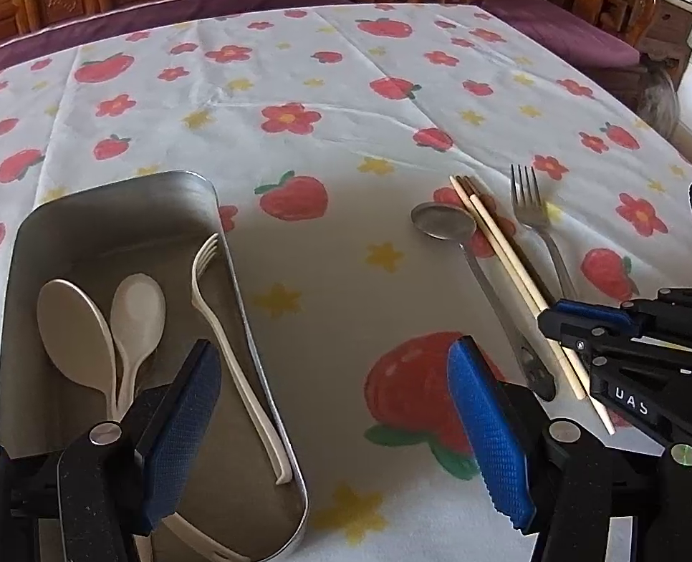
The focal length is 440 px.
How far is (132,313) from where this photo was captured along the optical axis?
0.212 m

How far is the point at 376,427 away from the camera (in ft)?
0.690

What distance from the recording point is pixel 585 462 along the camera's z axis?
0.070 m

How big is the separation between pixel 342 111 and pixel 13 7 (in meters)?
1.142

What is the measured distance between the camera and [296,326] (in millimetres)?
243

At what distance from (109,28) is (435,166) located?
0.902 m

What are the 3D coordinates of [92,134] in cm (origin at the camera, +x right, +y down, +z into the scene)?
(-23.6, -13.1, 34.4)

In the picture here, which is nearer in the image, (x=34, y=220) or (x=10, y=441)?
(x=10, y=441)

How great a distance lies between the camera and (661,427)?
0.133 metres

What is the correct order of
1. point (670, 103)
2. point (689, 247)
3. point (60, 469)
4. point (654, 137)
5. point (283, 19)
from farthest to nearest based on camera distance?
point (670, 103) → point (283, 19) → point (654, 137) → point (689, 247) → point (60, 469)

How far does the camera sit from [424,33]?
53.6 cm

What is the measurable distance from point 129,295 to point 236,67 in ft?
1.054

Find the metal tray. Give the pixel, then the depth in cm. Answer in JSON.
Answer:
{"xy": [108, 206], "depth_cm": 23.2}

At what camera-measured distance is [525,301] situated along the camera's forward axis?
0.866ft

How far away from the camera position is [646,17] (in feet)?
2.913

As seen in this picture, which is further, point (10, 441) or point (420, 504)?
point (420, 504)

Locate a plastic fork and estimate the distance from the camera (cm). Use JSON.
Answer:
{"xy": [243, 388], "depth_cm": 20.3}

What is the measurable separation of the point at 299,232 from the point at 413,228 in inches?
3.06

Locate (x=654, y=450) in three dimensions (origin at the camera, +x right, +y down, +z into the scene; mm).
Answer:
(181, 106, 200)
